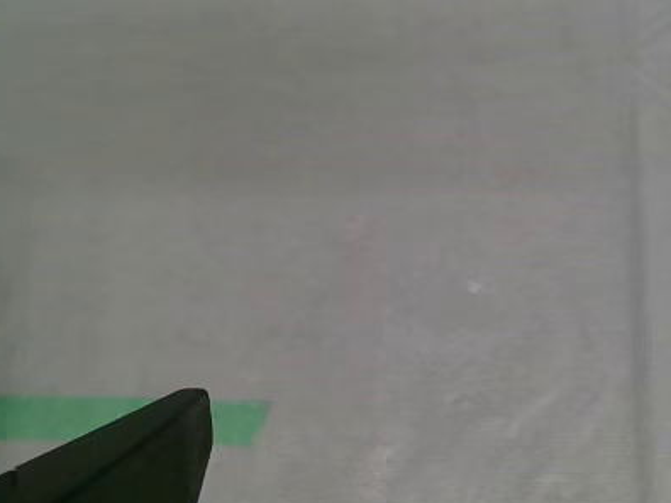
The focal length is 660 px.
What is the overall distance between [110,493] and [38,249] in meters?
0.227

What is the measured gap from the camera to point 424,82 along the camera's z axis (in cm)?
27.0

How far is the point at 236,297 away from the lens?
0.264 metres

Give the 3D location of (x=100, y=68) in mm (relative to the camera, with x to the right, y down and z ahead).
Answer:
(-98, -77, 292)

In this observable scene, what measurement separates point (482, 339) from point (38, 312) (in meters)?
0.178

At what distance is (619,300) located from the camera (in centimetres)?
24.2

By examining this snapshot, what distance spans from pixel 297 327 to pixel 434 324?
5.4cm

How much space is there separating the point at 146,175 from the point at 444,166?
122 mm

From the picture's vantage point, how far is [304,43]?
0.281m

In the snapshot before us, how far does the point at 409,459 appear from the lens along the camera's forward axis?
0.792 feet

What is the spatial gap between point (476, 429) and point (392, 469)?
1.40 inches

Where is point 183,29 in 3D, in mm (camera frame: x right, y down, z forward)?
(-63, -93, 290)

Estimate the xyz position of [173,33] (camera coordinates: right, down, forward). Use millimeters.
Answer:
(-67, -92, 290)

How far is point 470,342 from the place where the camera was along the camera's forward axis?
0.247m

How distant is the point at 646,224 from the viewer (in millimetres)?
245

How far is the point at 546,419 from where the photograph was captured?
0.237m

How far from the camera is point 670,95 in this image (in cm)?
25.4

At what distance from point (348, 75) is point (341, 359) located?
116 mm
